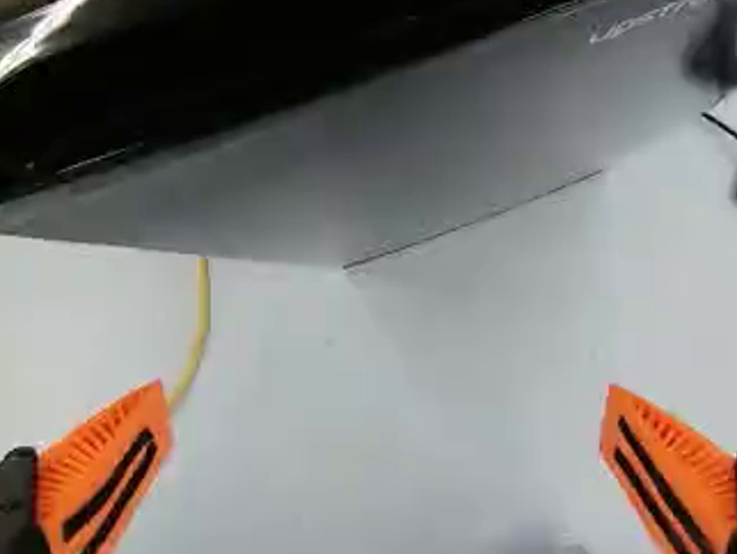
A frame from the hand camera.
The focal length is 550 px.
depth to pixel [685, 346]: 34.8 in
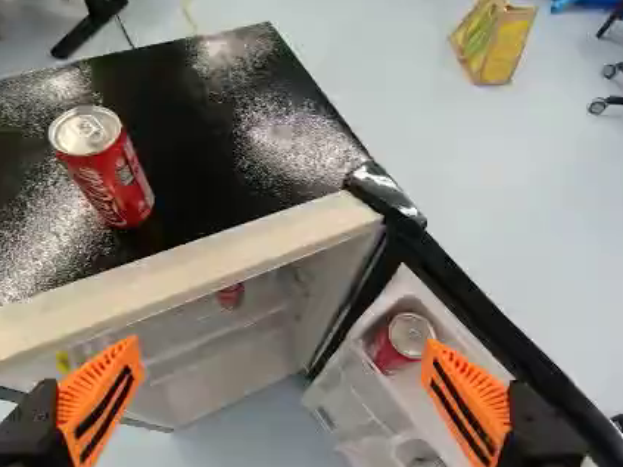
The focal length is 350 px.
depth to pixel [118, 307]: 12.0 in
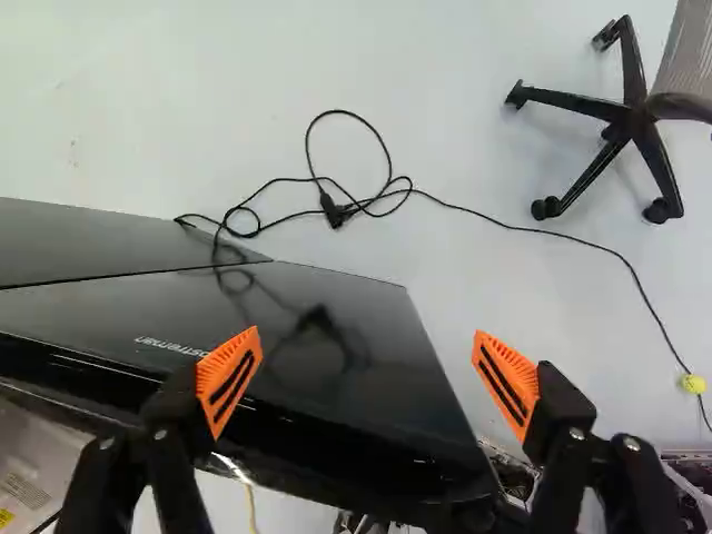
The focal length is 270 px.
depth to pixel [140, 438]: 4.1 in
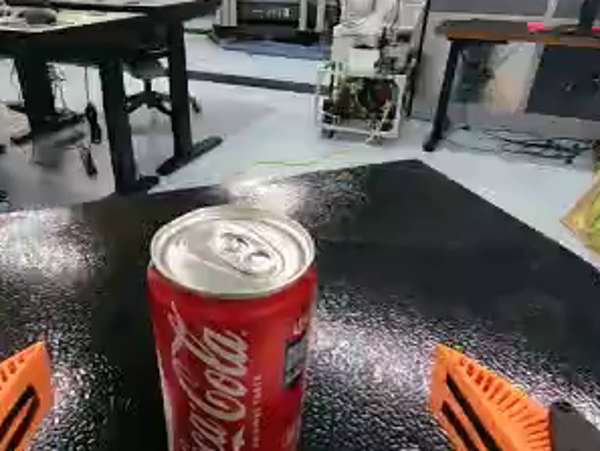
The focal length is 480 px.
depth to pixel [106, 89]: 74.5 in
